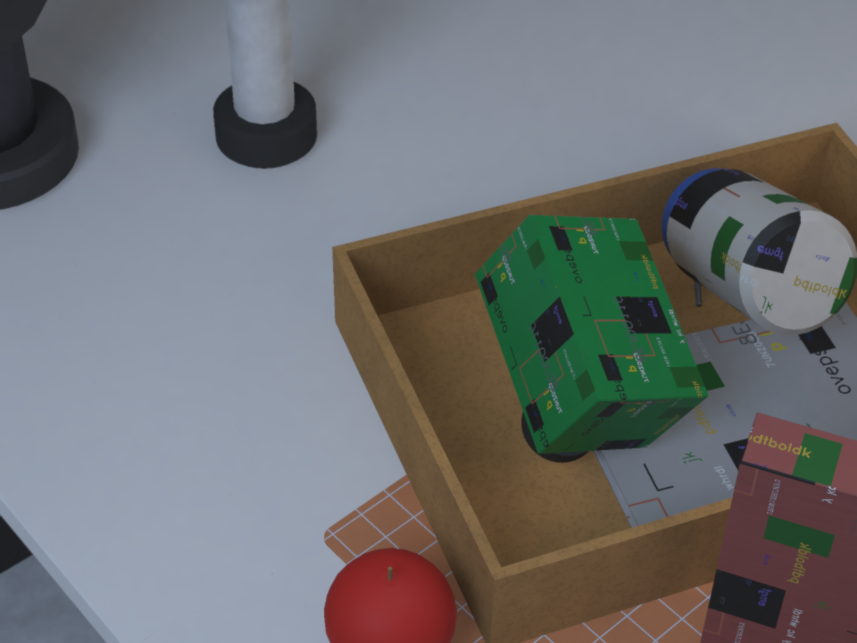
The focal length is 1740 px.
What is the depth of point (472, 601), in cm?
107.5
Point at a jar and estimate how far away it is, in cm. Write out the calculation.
Location: (761, 249)
Endpoints: (726, 302), (790, 195)
Size in the image = √((790 - 726)² + (302 - 195)²) = 125 px
Physical size ≈ 8.4 cm
Depth = focal length × physical size / size in the image = 1740 × 8.4 / 125 = 116.9 cm
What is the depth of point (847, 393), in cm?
119.6
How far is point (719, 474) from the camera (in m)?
1.15
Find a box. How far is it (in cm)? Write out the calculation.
Location: (588, 334)
Endpoints: (549, 215), (631, 447)
Size in the image = √((631 - 549)² + (447 - 215)²) = 246 px
Physical size ≈ 16.1 cm
Depth = focal length × physical size / size in the image = 1740 × 16.1 / 246 = 113.9 cm
